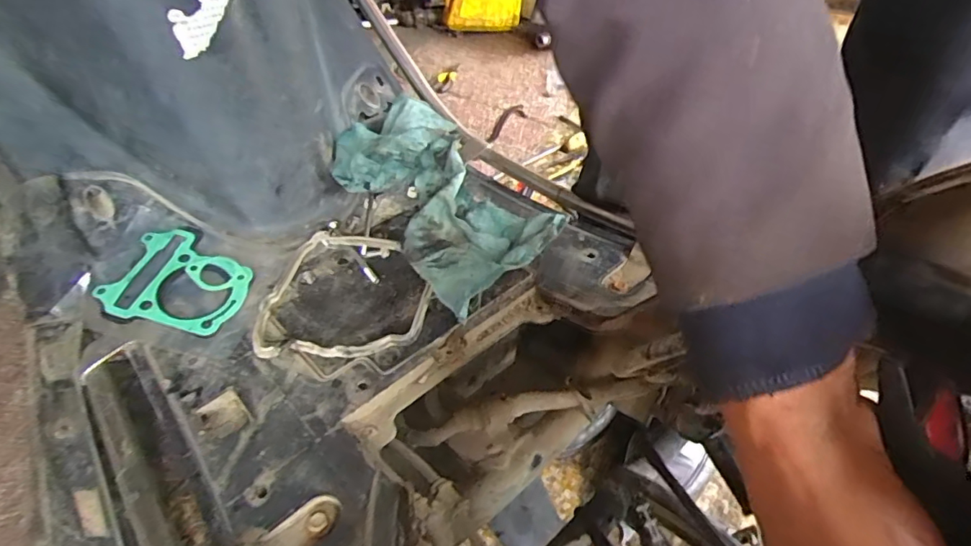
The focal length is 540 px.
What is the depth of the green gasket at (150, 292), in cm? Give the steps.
Opposite edges: (140, 237), (243, 304)
Actual size ~ 10.8 cm
Size in pixels = sqrt((243 - 140)**2 + (304 - 237)**2) = 123 px
Distance from the camera = focal length * actual size / size in pixels = 540 * 10.8 / 123 = 47.4 cm
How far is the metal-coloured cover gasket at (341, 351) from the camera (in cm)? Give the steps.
Opposite edges: (260, 305), (429, 305)
Actual size ~ 14.5 cm
Size in pixels = 429 - 260 = 169 px
Distance from the camera = focal length * actual size / size in pixels = 540 * 14.5 / 169 = 46.3 cm
